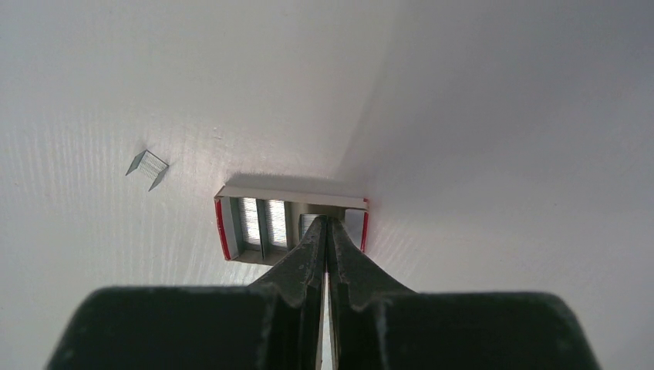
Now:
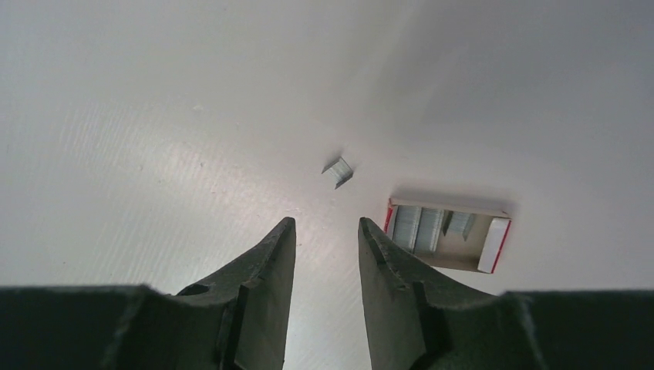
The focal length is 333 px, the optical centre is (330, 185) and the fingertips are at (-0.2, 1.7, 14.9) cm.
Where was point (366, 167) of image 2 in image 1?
[184, 159]
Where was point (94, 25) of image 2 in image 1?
out of view
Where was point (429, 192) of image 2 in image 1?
[270, 181]
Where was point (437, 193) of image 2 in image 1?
[280, 183]
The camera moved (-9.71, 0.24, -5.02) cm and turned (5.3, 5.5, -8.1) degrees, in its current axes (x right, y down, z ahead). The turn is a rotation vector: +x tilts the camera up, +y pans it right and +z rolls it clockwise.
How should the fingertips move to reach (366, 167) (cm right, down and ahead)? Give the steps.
Match in image 1: (184, 159)
Lens distortion: small
Corrected for the turn = (184, 159) rotated by (-5.3, -5.5, 8.1) degrees = (148, 166)
Disparity in x = 148 - 366 = -218 px
Pixels from centre = 148 - 330 = -182 px
Depth = (focal length × move right - pixels from centre × move ahead) / disparity = (333 × (-9.71) - (-182) × (-5.02)) / (-218) = (-3233.43 - 913.64) / (-218) = -4147.07 / (-218) = 19.0 cm
Right of the camera = (x - centre x) × depth / focal length = (366 - 330) × 19.0 / 333 = 2.1 cm
Down from the camera = (y - centre y) × depth / focal length = (167 - 185) × 19.0 / 333 = -1.0 cm
From the fingertips = (right, down, depth) - fingertips = (2.1, -1.0, 19.0) - (-0.2, 1.7, 14.9) = (2.3, -2.7, 4.1) cm
Would closing now pinch that exact spot? no
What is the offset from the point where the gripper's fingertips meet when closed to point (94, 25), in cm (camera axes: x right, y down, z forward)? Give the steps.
Match in image 1: out of view, so can't triangulate
Depth by eye ≈ 17.8 cm
Right of the camera ≈ -12.8 cm
Down from the camera ≈ -8.7 cm
From the fingertips = (right, down, depth) - fingertips = (-12.8, -8.7, 17.8) - (-0.2, 1.7, 14.9) = (-12.6, -10.4, 2.9) cm
Would closing now pinch that exact spot? no
